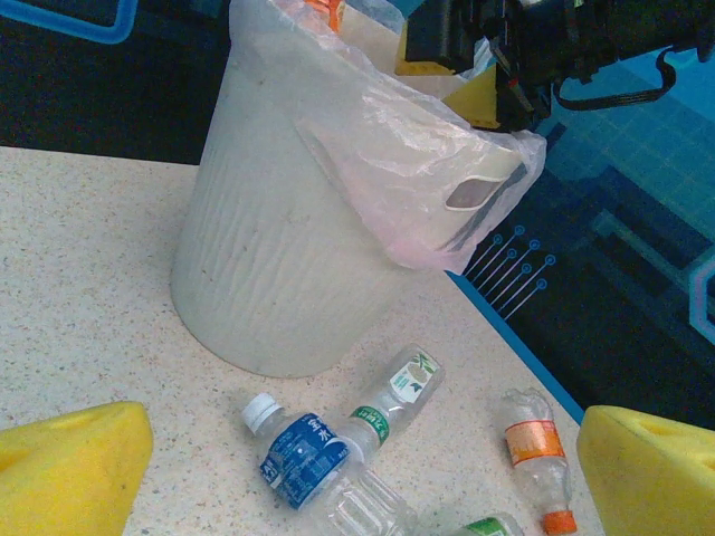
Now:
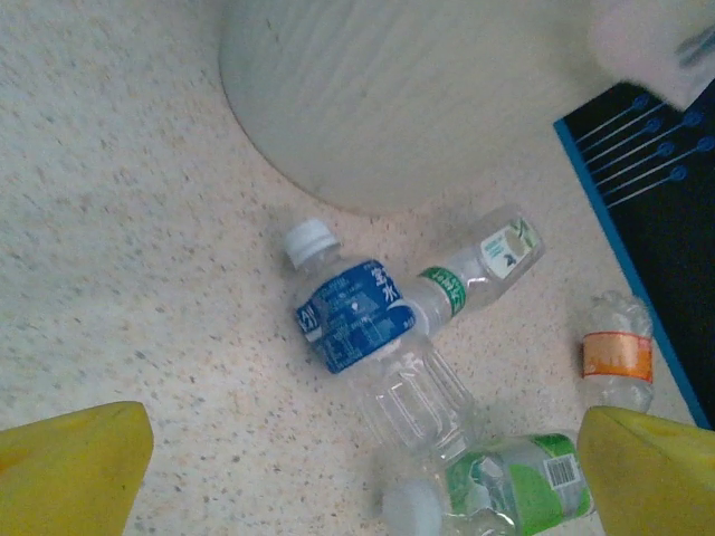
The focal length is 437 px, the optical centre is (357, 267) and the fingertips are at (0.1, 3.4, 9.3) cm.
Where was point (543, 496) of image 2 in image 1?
out of view
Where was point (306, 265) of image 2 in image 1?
[261, 429]
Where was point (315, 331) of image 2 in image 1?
[276, 478]
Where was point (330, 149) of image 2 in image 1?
[260, 341]
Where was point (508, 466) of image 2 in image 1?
out of view
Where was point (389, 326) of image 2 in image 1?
[328, 459]
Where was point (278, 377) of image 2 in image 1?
[255, 525]
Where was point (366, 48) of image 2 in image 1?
[268, 278]
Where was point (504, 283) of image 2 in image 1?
[416, 405]
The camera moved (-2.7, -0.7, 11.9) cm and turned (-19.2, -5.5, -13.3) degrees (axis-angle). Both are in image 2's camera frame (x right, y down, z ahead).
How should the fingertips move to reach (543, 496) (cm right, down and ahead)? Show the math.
Match in image 1: out of view, so can't triangulate
Depth by eye: about 25.9 cm
Right of the camera: about 11.2 cm
Down from the camera: about 13.8 cm
Offset = (right, down, depth) - fingertips = (11.2, 13.8, 25.9) - (0.1, 3.4, 9.3) = (11.1, 10.4, 16.6) cm
Is that point where the fingertips would close? no
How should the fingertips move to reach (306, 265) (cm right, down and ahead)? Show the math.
Match in image 1: (261, 429)
Lens distortion: small, but there's too little parallax to triangulate reliably
Depth by eye: about 26.4 cm
Right of the camera = (x - centre x) * depth / focal length = (306 - 357) * 26.4 / 437 = -3.1 cm
Down from the camera = (y - centre y) * depth / focal length = (265 - 267) * 26.4 / 437 = -0.1 cm
Offset = (right, down, depth) - fingertips = (-3.1, -0.1, 26.4) - (0.1, 3.4, 9.3) = (-3.2, -3.5, 17.1) cm
Is that point where the fingertips would close? no
